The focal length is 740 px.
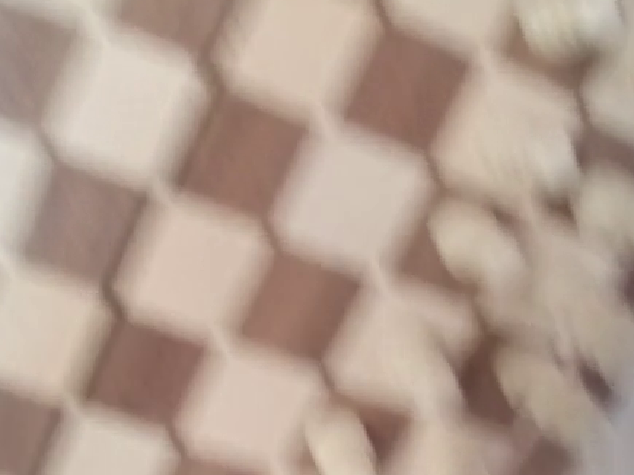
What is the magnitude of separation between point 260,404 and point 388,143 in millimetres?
74

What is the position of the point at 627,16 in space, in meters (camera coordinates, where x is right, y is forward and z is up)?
(0.080, 0.181, 0.057)

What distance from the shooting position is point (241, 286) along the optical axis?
0.181 meters

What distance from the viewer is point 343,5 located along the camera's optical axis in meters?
0.170

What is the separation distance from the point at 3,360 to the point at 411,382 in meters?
0.105

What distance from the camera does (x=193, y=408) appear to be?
7.34 inches

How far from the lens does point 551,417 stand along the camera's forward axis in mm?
190

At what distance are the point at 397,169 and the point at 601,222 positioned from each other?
0.176 ft

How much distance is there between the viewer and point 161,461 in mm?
189

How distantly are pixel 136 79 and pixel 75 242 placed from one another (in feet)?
0.136

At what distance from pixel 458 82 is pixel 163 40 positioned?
0.071 m

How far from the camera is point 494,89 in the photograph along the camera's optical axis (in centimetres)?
18.0

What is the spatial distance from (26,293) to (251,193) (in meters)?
0.060

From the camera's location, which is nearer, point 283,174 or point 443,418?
point 283,174

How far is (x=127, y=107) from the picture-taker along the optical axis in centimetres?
16.7

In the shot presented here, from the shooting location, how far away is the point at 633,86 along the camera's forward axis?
0.185 meters

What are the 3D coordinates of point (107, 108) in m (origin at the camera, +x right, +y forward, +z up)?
(-0.048, 0.167, 0.030)

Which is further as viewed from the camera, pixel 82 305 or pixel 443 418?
pixel 443 418

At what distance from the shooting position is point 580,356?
0.197 meters

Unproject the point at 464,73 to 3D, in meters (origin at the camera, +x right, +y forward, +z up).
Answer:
(0.036, 0.178, 0.040)
